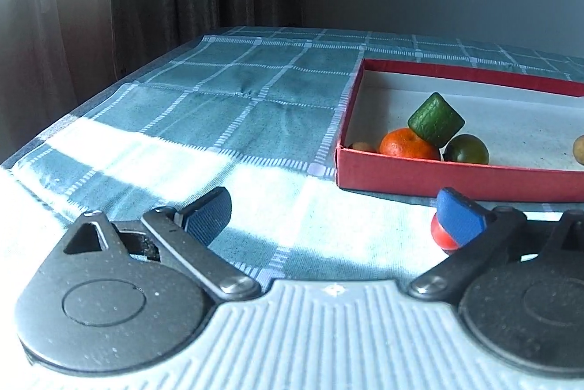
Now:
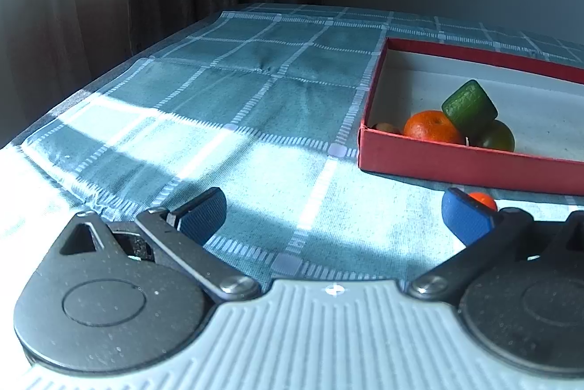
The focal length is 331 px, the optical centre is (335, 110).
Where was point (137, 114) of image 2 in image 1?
[123, 138]
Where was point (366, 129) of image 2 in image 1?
[342, 148]
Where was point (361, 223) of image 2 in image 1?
[340, 238]
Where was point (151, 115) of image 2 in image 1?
[137, 139]
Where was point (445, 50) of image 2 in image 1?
[421, 68]
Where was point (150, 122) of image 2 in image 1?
[136, 146]
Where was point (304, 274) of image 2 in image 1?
hidden
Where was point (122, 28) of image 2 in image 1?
[106, 53]
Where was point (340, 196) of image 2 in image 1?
[320, 213]
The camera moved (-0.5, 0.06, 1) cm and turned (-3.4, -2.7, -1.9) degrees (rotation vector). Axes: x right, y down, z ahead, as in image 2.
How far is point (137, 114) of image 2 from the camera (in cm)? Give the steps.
Same point in image 1: (123, 138)
Lens distortion: too large to triangulate
Depth by eye ~ 27.3 cm
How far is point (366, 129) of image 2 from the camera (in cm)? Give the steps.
Same point in image 1: (342, 148)
Lens distortion: small
With the camera's turn undone = (342, 148) rotated by (3.4, 2.7, 1.9) degrees = (357, 129)
Shift in x = 357 - 366 = -9 px, too small to triangulate
Depth by eye ~ 20.5 cm
